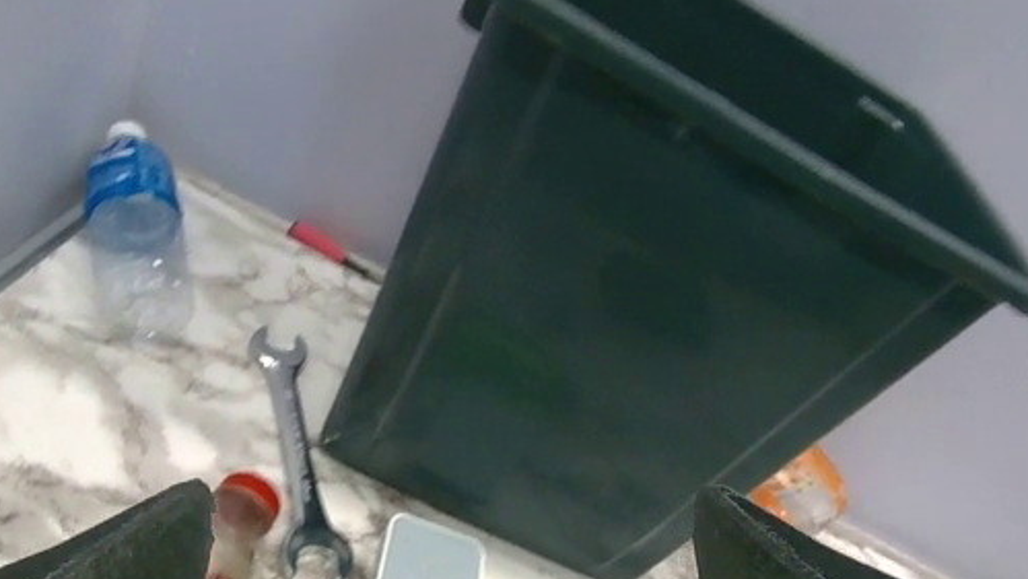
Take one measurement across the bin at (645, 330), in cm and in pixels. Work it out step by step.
Physical size ≈ 40.8 cm
Edge pixels: (505, 537), (814, 46)
Size in the image = √((814 - 505)² + (537 - 46)²) = 580 px
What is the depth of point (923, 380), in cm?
71.1
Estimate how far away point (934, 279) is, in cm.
38.0
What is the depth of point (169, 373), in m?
0.56
